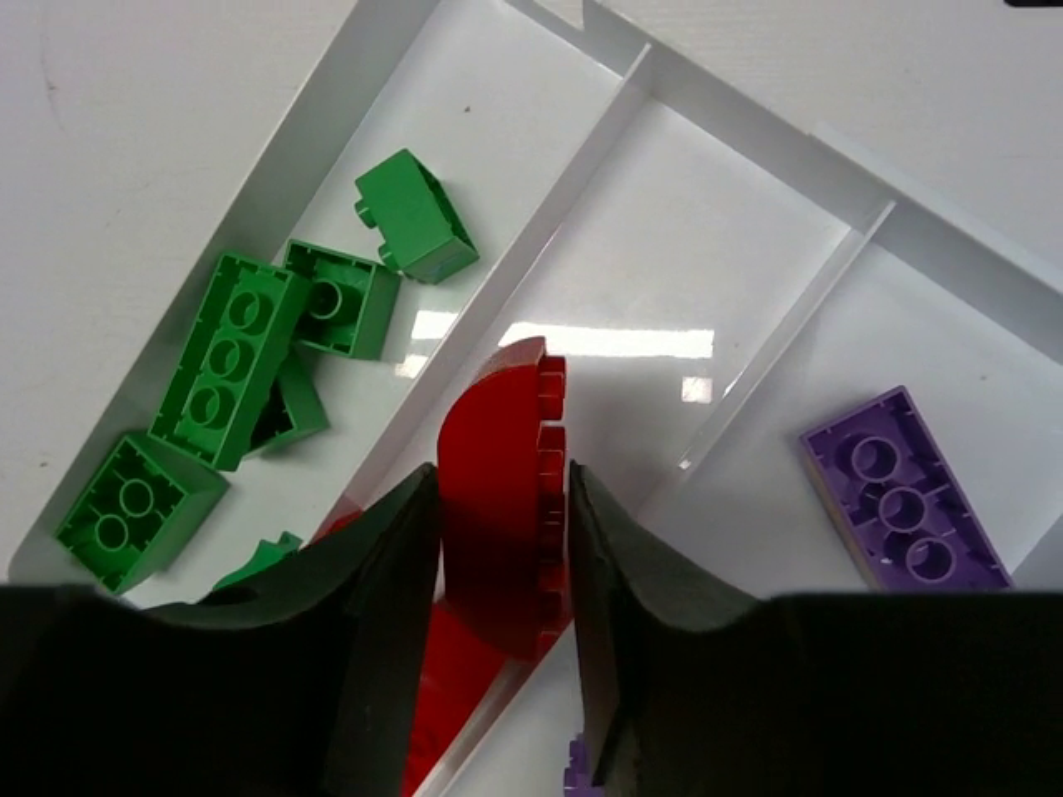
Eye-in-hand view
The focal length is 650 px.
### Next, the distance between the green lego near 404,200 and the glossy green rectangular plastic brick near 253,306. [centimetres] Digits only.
6.1

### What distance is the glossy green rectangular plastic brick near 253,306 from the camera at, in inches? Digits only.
8.2

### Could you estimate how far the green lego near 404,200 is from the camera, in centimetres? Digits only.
19.3

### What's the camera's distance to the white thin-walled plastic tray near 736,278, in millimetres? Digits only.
209

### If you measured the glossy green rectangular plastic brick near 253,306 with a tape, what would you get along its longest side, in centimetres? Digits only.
6.4

